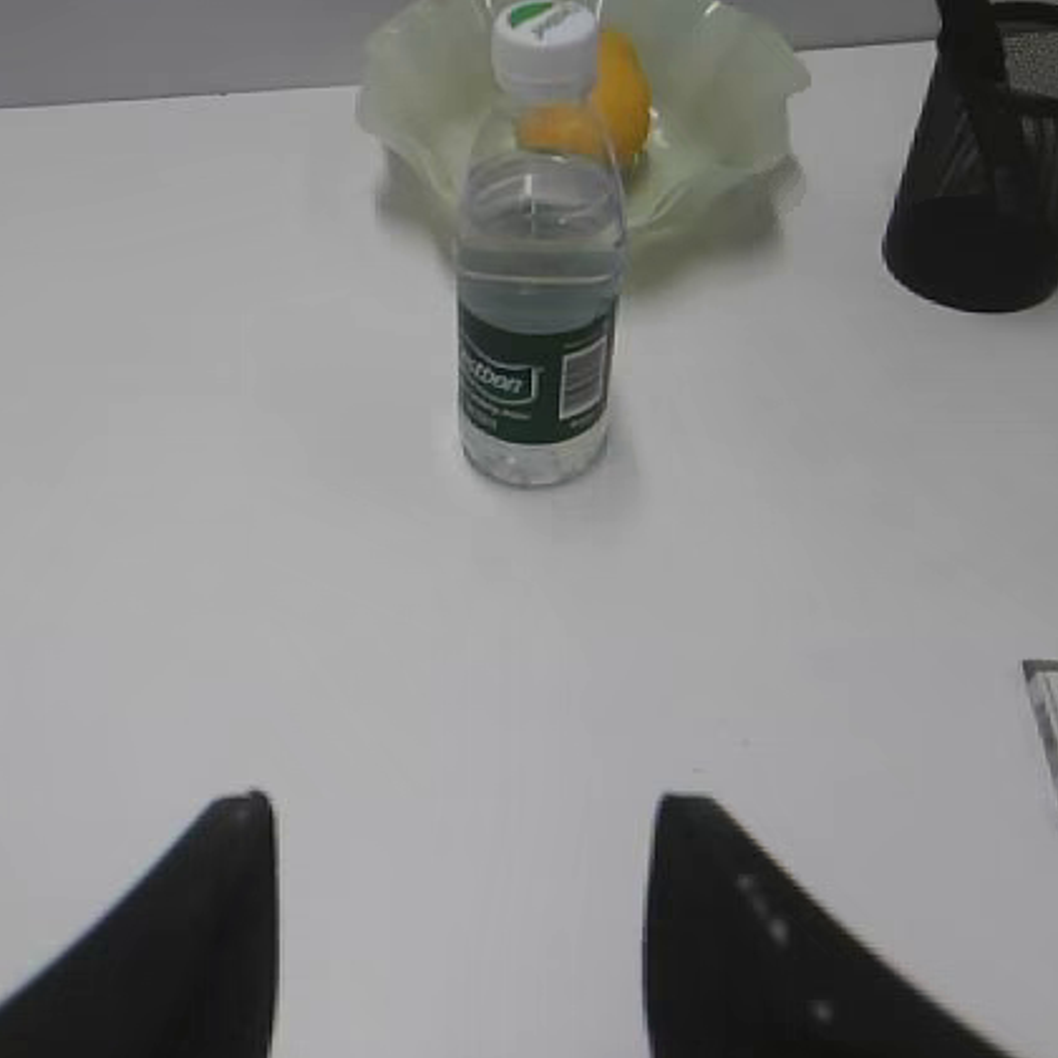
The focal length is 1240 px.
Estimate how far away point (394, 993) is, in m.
0.35
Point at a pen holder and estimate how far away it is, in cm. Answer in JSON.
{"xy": [1011, 157], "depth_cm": 49.4}
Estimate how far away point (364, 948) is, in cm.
36.0
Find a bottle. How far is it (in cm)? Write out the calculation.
Pixel: (540, 205)
Opposite edges: (457, 243), (623, 243)
Size in pixels = 623 - 457 = 166 px
Real size ≈ 5.5 cm
Depth = focal length × real size / size in pixels = 1240 × 5.5 / 166 = 41.1 cm
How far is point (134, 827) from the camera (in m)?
0.39
